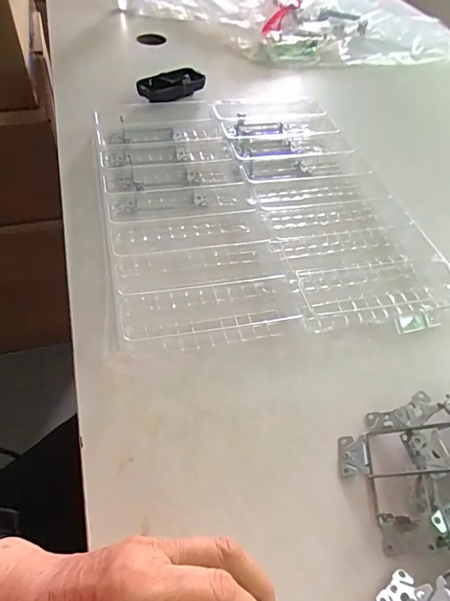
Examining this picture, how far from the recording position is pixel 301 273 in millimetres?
458

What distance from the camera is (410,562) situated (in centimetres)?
28.0

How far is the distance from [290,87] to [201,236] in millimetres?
460

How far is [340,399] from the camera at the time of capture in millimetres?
368

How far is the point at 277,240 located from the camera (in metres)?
0.471

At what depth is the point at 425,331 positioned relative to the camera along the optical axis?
1.363ft

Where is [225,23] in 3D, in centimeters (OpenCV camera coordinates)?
(0.1, -54.0, 87.8)

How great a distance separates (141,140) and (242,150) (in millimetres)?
147

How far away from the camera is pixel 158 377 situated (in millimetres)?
369

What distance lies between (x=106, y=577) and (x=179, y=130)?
56.3 centimetres

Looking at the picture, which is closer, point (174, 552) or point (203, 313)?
point (174, 552)

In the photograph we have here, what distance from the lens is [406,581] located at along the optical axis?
270mm

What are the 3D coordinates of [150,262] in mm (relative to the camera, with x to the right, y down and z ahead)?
(-76, -38, 447)

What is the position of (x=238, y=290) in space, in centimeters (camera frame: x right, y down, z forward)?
(1.3, -0.9, 44.1)

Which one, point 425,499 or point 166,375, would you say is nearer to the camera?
point 425,499

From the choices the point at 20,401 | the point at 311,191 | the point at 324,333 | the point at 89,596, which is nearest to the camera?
the point at 89,596

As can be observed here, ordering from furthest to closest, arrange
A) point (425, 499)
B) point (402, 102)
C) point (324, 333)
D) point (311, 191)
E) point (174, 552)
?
point (402, 102)
point (311, 191)
point (324, 333)
point (425, 499)
point (174, 552)

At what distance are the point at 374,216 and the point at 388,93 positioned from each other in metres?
0.400

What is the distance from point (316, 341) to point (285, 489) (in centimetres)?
14.3

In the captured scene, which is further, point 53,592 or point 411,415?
point 411,415

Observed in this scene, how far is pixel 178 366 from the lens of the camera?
0.377 meters

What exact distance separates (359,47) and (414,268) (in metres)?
0.701

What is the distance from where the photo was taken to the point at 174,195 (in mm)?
522
